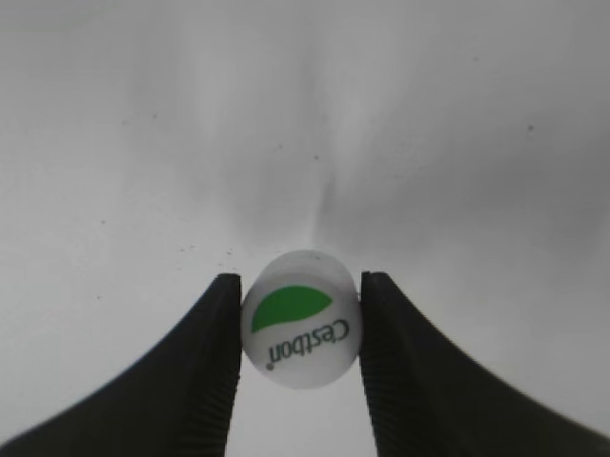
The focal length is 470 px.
> What's the distance to point <26, 344> from the camera position?
145 mm
> Could you estimate how far the cap located at <298, 318> is from the camera?
104 mm
> Tell me the distance from the camera to point <123, 54>.
116 mm
> How far apart are point <522, 92> and the cap located at <298, 318> in real space, point to point?
76 mm
> What is the depth value of point <172, 378>?
74 mm
